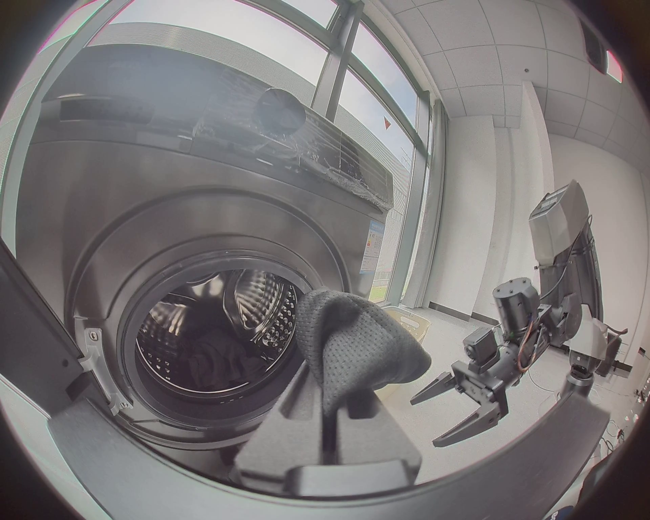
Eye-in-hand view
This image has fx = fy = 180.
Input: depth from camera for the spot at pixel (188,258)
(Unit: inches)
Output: 6 in
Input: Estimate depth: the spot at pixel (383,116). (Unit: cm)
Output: 129 cm
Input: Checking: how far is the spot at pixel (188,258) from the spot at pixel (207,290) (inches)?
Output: 13 in
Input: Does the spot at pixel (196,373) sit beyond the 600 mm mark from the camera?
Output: nope
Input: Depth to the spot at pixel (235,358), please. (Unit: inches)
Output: 13 in
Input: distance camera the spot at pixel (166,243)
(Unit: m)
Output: 0.14 m
